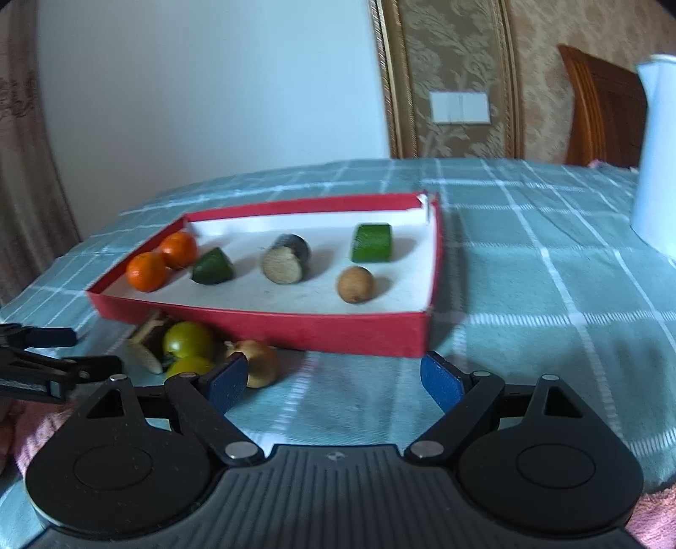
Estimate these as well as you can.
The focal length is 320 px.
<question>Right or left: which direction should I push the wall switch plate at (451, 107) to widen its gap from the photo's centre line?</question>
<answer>right</answer>
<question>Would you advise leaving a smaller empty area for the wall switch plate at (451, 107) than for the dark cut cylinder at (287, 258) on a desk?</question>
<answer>no</answer>
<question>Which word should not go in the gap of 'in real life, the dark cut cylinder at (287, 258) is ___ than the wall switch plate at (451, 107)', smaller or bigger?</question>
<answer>bigger</answer>
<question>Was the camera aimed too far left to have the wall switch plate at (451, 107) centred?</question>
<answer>yes</answer>
